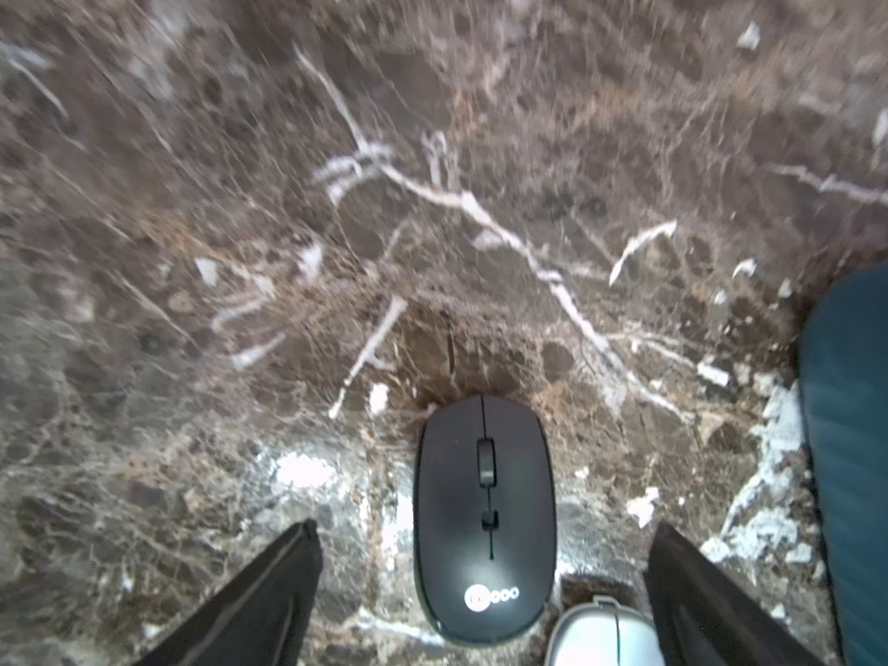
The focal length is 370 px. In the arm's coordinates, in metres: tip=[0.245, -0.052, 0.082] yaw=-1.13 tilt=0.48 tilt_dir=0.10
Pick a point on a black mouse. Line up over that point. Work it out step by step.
Black mouse: at (483, 473)
Spot straight below the gripper: (459, 469)
Gap right in the picture ≈ 0.009 m
Gap up in the picture ≈ -0.001 m
Picture right, in the arm's axes = (cos(yaw), sin(yaw)) = (cos(-1.13), sin(-1.13)) = (0.427, -0.904)
Picture up, in the arm's axes = (-sin(yaw), cos(yaw)) = (0.904, 0.427)
Move = gap right × picture right + gap up × picture up = 0.009 × (0.427, -0.904) + (-0.001) × (0.904, 0.427) = (0.003, -0.009) m
Target = tip + move = (0.245, -0.052) + (0.003, -0.009) = (0.248, -0.061) m
Length of the move = √(0.003² + (-0.009)²) = 0.009 m
Lined up before the move (within 0.02 m)? 0.009 < 0.02, so yes
